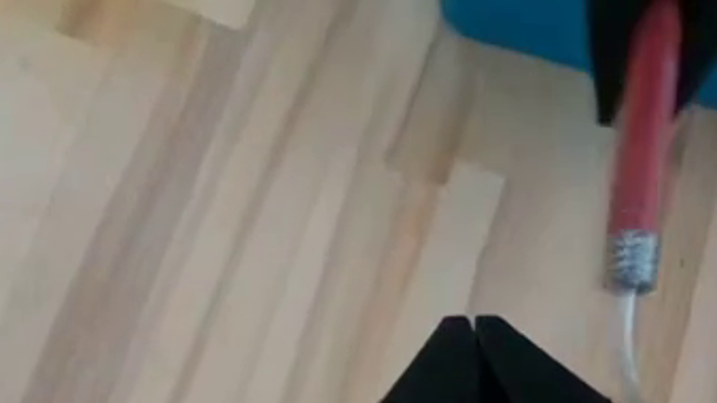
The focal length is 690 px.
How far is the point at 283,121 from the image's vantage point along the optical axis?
0.901ft

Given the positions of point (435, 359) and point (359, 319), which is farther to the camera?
point (359, 319)

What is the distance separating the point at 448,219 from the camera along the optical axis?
0.897ft

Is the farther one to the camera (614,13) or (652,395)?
(652,395)

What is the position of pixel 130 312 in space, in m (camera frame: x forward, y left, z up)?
(0.259, 0.083, -0.041)

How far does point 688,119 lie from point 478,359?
0.809ft

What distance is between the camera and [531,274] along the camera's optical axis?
0.27 m

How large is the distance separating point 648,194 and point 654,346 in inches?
7.02

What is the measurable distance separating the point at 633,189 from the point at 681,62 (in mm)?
37

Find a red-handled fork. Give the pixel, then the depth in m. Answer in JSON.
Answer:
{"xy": [650, 115], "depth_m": 0.126}

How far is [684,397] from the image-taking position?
0.883ft

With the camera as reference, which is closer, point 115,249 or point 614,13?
point 614,13

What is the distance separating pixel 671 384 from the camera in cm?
26.9

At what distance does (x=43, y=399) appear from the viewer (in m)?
0.25

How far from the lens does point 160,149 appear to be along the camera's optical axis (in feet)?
0.88

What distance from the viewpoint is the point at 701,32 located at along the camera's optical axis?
132 millimetres

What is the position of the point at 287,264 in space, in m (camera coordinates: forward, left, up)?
(0.266, 0.026, -0.024)

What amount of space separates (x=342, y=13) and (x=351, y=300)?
116 millimetres
